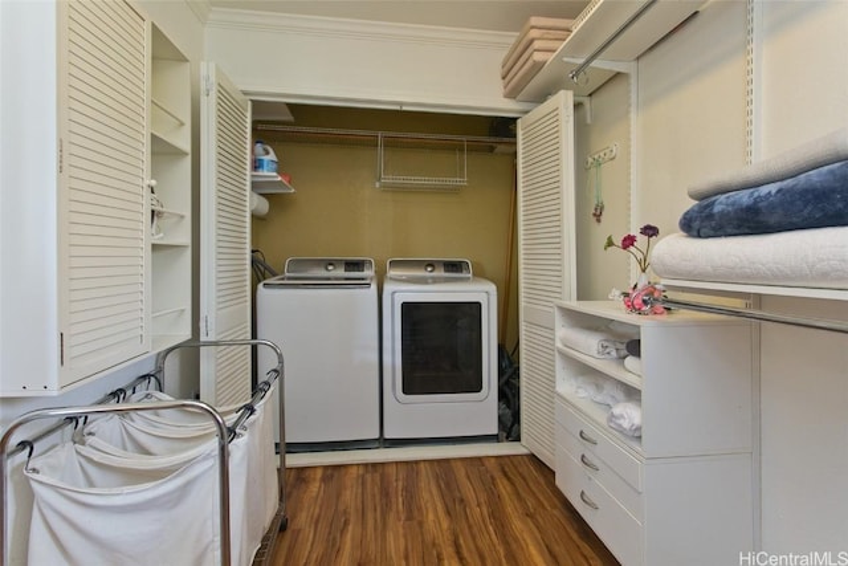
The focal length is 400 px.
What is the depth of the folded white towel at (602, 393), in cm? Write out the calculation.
Opposite edges: (573, 384), (639, 401)
Real size ≈ 29.1 cm
Size in pixels = √((639 - 573)² + (401 - 384)²) = 68 px
Distance from the camera = focal length · real size / size in pixels = 400 · 29.1 / 68 = 171.2 cm
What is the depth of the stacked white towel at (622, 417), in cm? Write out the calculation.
Opposite edges: (631, 401), (631, 437)
Real size ≈ 12.2 cm
Size in pixels = 437 - 401 = 36 px
Distance from the camera = focal length · real size / size in pixels = 400 · 12.2 / 36 = 135.6 cm
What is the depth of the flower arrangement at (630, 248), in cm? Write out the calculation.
Opposite edges: (653, 224), (639, 273)
Real size ≈ 21.6 cm
Size in pixels = √((653 - 639)² + (273 - 224)²) = 51 px
Distance from the camera = focal length · real size / size in pixels = 400 · 21.6 / 51 = 169.4 cm
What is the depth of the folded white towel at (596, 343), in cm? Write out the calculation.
Opposite edges: (557, 339), (627, 352)
Real size ≈ 29.5 cm
Size in pixels = √((627 - 557)² + (352 - 339)²) = 71 px
Distance from the camera = focal length · real size / size in pixels = 400 · 29.5 / 71 = 166.2 cm
